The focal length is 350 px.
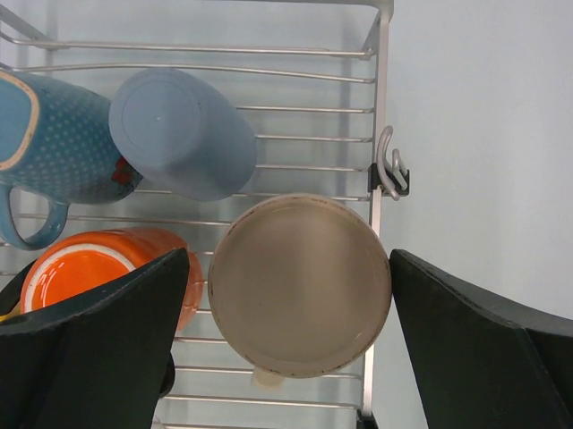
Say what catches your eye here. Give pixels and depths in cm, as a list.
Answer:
- upturned beige cup (300, 286): 13.9 cm

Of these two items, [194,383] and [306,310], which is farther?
[194,383]

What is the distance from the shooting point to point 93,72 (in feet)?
1.066

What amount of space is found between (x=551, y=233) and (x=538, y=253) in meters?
0.022

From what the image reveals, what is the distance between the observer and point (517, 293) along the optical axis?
1.047 ft

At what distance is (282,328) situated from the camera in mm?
140

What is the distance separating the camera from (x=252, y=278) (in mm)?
140

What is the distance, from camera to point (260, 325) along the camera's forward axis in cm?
14.0

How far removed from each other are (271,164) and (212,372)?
19.9 cm

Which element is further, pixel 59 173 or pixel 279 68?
pixel 279 68

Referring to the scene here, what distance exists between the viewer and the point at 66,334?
70 mm

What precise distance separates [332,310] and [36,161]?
0.173 meters

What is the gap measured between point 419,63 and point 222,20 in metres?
0.188

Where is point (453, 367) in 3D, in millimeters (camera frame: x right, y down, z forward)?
(43, 40, 92)

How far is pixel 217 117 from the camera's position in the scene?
7.35 inches

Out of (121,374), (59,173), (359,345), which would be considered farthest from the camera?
(59,173)

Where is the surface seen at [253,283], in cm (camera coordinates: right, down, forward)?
(-1.5, 2.7, 14.0)

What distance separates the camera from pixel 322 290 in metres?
0.139
